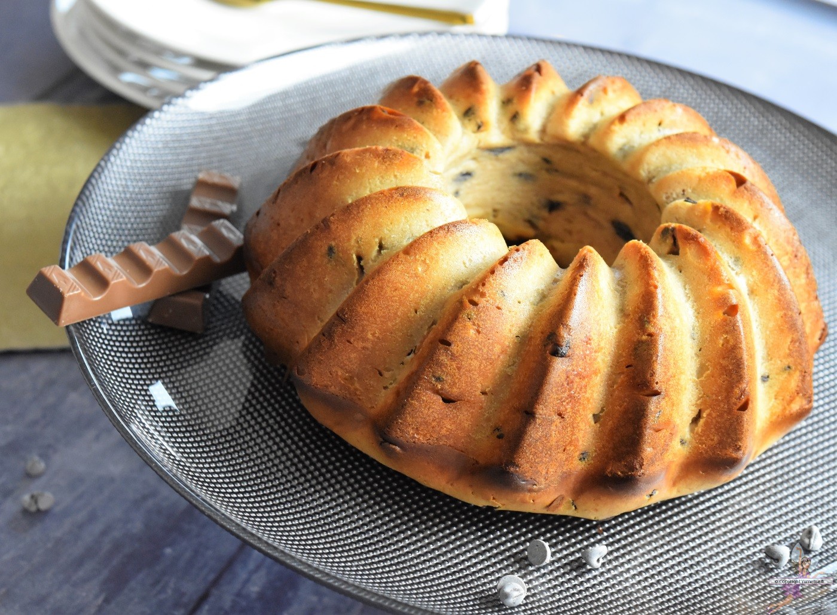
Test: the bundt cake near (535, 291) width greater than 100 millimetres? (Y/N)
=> Y.
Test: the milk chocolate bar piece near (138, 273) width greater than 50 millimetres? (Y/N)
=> N.
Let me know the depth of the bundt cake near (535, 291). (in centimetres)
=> 50.0 centimetres.
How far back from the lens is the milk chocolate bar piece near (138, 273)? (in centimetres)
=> 53.8 centimetres.
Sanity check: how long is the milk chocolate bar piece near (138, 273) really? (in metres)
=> 0.086 metres.
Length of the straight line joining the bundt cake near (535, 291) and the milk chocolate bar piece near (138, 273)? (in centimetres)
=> 16.0 centimetres.
